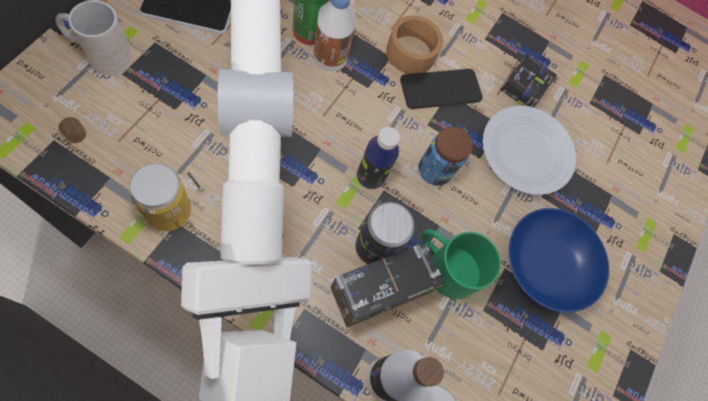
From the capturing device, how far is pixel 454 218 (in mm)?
874

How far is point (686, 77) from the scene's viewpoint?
106.5 cm

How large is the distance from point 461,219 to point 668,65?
1.929 feet

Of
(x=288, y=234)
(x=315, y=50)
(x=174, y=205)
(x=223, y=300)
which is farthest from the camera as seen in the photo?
(x=315, y=50)

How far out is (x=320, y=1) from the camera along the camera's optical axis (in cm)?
84.8

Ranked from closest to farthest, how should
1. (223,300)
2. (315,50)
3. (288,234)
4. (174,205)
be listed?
(223,300) < (174,205) < (288,234) < (315,50)

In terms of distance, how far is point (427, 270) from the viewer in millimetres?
756

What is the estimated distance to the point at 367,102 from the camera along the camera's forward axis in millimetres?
928

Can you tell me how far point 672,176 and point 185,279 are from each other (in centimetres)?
91.8

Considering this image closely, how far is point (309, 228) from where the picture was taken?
2.720 ft

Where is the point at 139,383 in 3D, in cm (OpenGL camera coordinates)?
(-55.0, -46.9, -133.7)

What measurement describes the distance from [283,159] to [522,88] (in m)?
0.453

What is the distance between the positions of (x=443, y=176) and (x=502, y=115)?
0.628ft

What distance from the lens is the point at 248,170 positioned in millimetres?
439

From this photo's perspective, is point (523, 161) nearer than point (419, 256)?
No

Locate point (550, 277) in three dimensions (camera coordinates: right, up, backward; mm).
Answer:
(323, -127, -858)

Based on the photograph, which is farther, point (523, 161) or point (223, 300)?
point (523, 161)

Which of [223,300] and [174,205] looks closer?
[223,300]

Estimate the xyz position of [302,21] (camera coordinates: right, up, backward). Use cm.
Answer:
(-8.8, 30.7, -89.7)

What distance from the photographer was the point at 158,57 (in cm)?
89.6

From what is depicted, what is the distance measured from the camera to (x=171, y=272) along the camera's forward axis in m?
0.773

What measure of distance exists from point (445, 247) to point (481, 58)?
1.397 feet

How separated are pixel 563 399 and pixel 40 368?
793mm
